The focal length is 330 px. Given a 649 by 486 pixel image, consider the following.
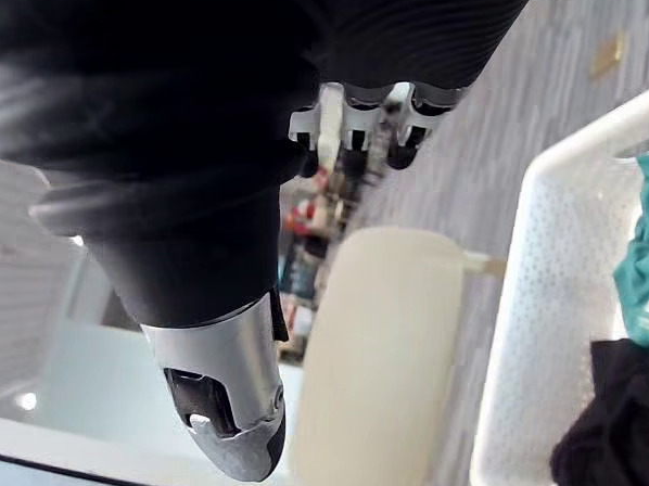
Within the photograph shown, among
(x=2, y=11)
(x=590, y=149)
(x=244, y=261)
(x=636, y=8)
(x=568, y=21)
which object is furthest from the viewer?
(x=568, y=21)

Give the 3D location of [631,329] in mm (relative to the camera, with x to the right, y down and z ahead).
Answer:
(268, 76, 286)

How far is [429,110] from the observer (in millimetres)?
129

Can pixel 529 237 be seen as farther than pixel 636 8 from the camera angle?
No

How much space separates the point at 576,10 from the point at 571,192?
1.342 meters

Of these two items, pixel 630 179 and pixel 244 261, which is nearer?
pixel 244 261

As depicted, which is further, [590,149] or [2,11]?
[590,149]

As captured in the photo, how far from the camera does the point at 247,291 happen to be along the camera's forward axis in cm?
6.9

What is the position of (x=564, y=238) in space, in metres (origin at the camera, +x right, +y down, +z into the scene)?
(0.245, -0.005, 0.339)

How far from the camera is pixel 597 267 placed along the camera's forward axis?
13.01 inches

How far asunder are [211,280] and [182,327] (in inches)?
0.50

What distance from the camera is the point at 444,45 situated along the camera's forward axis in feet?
0.255

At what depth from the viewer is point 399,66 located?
85 mm

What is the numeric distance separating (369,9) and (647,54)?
1255 mm

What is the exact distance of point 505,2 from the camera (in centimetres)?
7.4

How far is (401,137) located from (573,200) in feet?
0.915

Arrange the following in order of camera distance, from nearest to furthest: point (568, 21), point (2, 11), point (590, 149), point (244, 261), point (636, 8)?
point (2, 11)
point (244, 261)
point (590, 149)
point (636, 8)
point (568, 21)

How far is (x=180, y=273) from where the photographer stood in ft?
0.196

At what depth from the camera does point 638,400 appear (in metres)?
0.245

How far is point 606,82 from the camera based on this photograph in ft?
3.295

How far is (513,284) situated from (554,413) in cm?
12.5

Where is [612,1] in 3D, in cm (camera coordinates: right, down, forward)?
(89.9, -75.4, 103.6)
